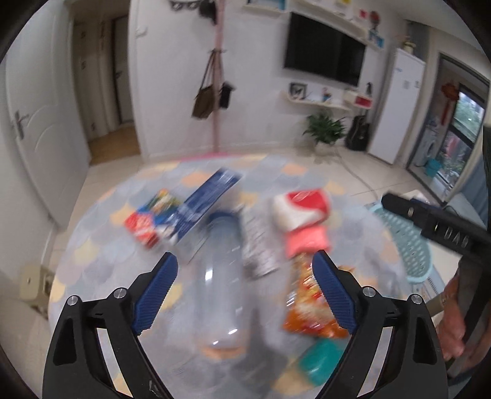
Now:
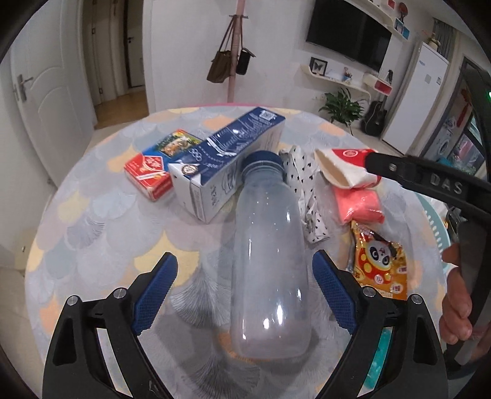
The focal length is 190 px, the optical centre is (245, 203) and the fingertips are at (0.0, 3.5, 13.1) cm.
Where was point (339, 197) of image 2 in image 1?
[289, 236]
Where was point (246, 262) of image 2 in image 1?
[208, 289]
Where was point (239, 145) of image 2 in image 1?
[204, 206]
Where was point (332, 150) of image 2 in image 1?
[284, 196]
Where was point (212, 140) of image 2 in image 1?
[185, 203]
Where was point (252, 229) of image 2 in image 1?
[213, 266]
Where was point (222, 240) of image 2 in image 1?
[196, 276]
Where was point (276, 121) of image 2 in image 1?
[232, 181]
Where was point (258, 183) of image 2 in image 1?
[217, 234]
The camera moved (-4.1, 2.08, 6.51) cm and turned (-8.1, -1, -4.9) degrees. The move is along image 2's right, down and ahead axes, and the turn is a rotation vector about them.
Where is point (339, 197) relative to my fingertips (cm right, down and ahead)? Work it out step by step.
In image 1: (289, 236)
Lens distortion: too large to triangulate
Estimated depth ~ 18.6 cm
Right of the camera ~ 10.1 cm
Down from the camera ~ -0.7 cm
From the fingertips = (right, down, depth) - fingertips = (10.1, -0.7, 18.6) - (0.0, 3.5, 13.1) = (10.1, -4.2, 5.5) cm
Would closing now pinch that exact spot? no
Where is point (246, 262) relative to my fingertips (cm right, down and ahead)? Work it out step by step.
In image 1: (208, 289)
Lens distortion: too large to triangulate
Estimated depth ~ 10.2 cm
Right of the camera = (x - centre x) * depth / focal length = (246 - 245) * 10.2 / 190 = 0.1 cm
Down from the camera = (y - centre y) * depth / focal length = (262 - 203) * 10.2 / 190 = 3.2 cm
From the fingertips = (right, down, depth) - fingertips = (0.1, 3.2, 10.2) - (0.0, 3.5, 13.1) = (0.1, -0.3, -2.9) cm
Would closing now pinch that exact spot? maybe
